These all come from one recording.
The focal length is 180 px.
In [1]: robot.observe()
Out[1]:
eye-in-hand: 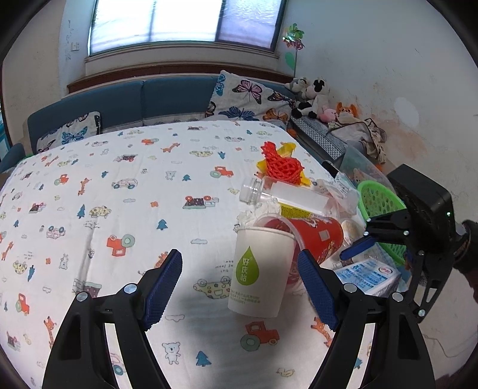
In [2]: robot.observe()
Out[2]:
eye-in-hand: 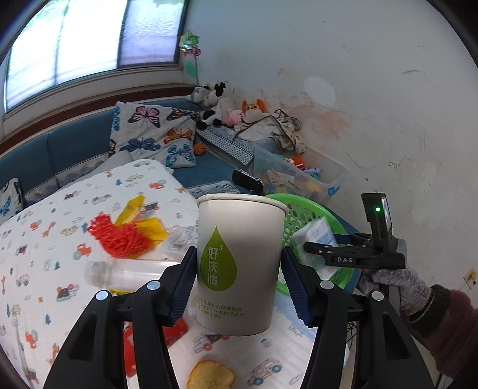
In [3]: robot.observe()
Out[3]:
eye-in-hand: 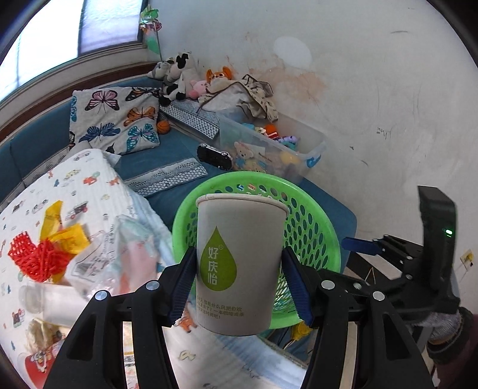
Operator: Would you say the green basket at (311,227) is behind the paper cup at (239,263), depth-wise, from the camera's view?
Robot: Yes.
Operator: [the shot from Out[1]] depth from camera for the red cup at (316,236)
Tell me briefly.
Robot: Maybe 18.3 cm.
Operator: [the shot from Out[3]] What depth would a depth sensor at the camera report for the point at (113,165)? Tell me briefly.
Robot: I'd estimate 42.0 cm.
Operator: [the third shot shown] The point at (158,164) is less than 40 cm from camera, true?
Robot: No.
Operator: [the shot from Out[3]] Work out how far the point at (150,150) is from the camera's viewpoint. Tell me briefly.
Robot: Estimated at 88.9 cm.
